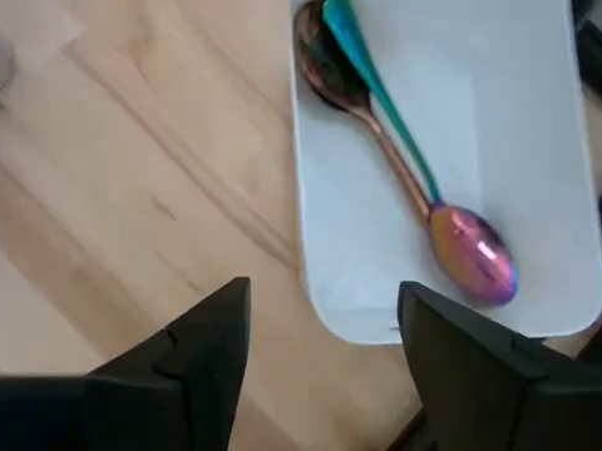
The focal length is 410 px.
- the coppery spoon at (464, 244) → the spot at pixel (504, 427) length: 7.3 inches.
- the spot at pixel (255, 358) farther than the spot at pixel (504, 427) by: 7.2 inches.
- the coppery spoon at (464, 244) distance from viewpoint: 9.3 inches.
- the spot at pixel (16, 84) depth value: 9.8 inches.
- distance to the spot at pixel (127, 300) minus distance to the spot at pixel (428, 338): 6.0 inches.
- viewer distance to the spot at pixel (567, 345): 10.8 inches.
